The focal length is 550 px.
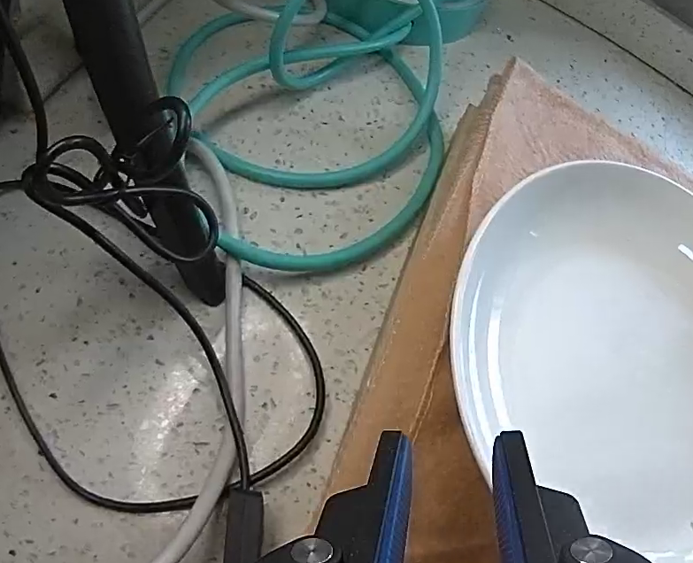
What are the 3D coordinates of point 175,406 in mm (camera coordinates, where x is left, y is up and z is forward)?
(65, -45, 194)

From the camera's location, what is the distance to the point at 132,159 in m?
0.157

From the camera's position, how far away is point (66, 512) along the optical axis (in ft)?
0.552

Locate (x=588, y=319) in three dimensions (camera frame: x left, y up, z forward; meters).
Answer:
(-0.093, -0.014, 0.196)

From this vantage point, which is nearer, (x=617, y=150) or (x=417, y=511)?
(x=417, y=511)

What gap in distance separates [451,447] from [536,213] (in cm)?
9.0

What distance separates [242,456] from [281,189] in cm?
12.0

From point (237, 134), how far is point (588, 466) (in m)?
0.211

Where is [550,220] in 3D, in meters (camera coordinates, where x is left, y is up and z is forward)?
(-0.076, 0.024, 0.194)

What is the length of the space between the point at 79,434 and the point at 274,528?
0.266 ft

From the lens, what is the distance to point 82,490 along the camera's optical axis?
0.170 meters

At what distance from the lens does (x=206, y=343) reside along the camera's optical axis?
0.191m

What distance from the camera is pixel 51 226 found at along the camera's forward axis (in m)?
0.215

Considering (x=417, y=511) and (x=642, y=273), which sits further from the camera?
(x=642, y=273)

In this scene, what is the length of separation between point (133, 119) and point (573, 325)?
0.170m

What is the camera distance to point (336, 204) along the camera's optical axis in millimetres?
247

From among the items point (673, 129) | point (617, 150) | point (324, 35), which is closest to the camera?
point (617, 150)

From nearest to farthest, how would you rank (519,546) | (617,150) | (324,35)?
(519,546), (617,150), (324,35)

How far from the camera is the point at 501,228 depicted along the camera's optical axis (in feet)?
0.585

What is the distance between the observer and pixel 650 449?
0.585 feet

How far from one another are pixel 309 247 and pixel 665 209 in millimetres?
157

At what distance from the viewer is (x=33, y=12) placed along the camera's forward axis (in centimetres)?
19.9

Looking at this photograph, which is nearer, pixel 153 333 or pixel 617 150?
pixel 153 333
